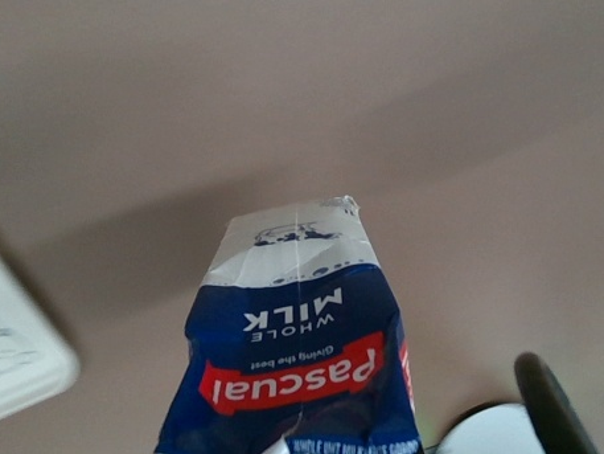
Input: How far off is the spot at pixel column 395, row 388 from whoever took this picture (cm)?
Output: Roughly 13.0 cm
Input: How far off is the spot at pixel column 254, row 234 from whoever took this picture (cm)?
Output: Roughly 23.6 cm
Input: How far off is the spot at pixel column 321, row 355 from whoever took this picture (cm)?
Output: Roughly 14.2 cm
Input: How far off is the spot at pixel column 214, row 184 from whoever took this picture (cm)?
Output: Roughly 45.2 cm
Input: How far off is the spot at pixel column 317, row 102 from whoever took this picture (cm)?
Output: Roughly 44.0 cm
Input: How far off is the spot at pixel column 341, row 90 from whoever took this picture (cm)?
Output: Roughly 44.0 cm
